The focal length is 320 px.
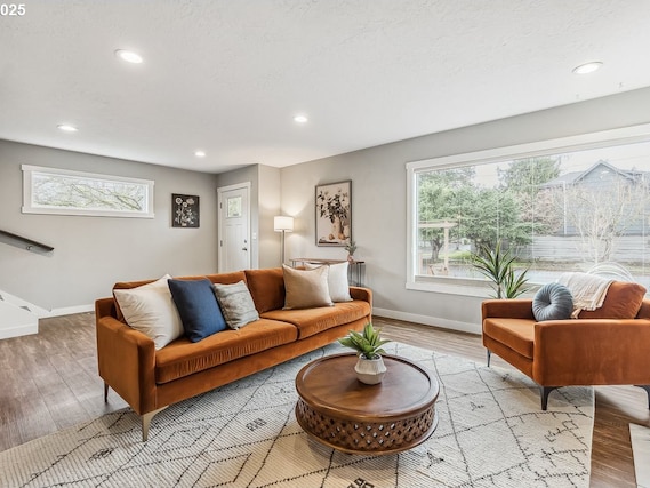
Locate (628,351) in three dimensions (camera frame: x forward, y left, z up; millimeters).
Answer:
(2046, -2003, -706)

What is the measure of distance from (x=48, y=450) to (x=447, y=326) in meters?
3.76

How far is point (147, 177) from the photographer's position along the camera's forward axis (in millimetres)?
5883

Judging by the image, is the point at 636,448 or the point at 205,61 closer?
the point at 636,448

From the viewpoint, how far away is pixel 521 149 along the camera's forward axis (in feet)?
11.4

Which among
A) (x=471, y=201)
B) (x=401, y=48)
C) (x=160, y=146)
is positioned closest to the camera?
(x=401, y=48)

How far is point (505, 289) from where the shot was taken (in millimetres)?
3447

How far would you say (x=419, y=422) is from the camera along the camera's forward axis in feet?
5.22

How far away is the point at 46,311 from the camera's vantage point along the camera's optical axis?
4890mm

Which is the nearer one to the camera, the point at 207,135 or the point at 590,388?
the point at 590,388

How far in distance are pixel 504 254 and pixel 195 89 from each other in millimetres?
3636

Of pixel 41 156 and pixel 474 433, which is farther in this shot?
pixel 41 156

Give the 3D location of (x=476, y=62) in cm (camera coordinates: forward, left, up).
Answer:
(243, -117, 139)

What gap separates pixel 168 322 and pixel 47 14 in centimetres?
201

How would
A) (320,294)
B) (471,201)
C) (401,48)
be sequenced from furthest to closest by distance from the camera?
(471,201) > (320,294) > (401,48)

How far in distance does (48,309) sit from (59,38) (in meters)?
4.21

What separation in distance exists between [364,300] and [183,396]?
2.05 metres

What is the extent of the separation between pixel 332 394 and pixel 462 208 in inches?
124

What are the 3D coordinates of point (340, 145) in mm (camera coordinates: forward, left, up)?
(4728, -247, 1436)

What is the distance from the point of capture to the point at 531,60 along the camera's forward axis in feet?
7.83

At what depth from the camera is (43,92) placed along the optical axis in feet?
10.1

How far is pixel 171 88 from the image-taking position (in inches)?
116

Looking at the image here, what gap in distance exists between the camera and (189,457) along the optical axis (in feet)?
5.70
